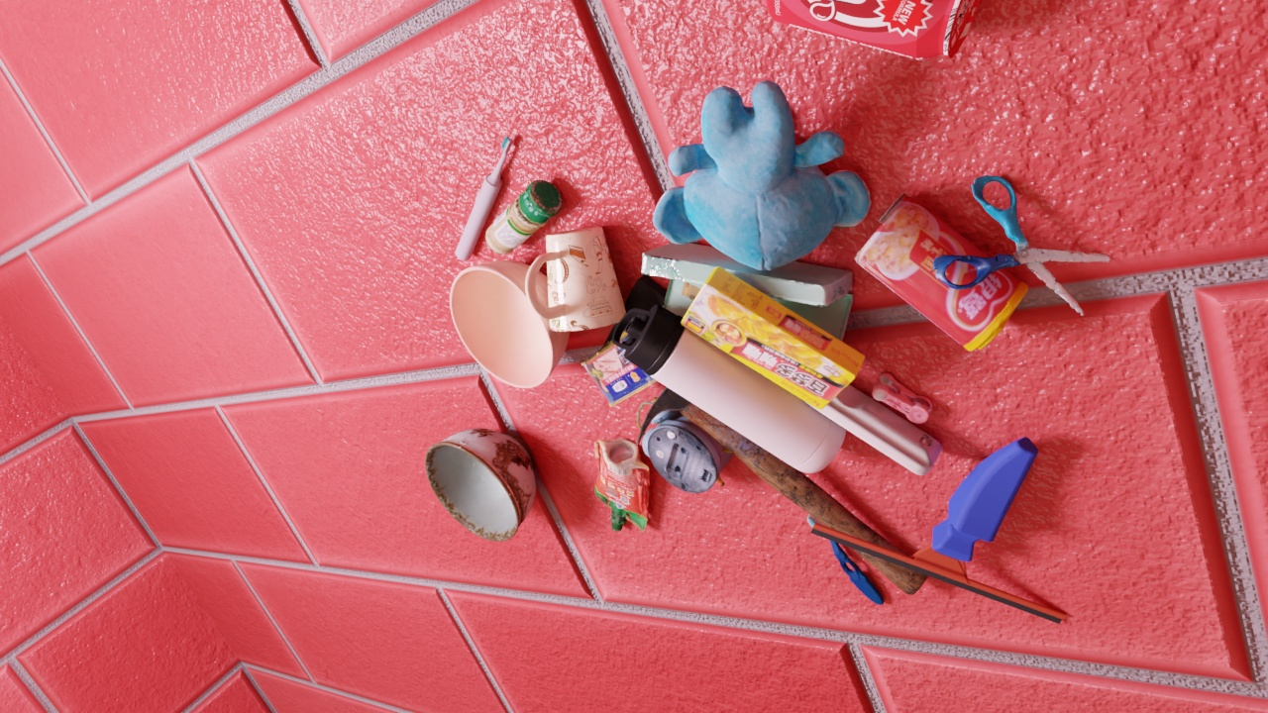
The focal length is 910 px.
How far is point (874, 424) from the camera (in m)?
0.832
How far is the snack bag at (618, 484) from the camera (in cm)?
113.1
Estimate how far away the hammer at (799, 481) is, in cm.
93.5
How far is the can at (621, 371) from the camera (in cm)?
96.5
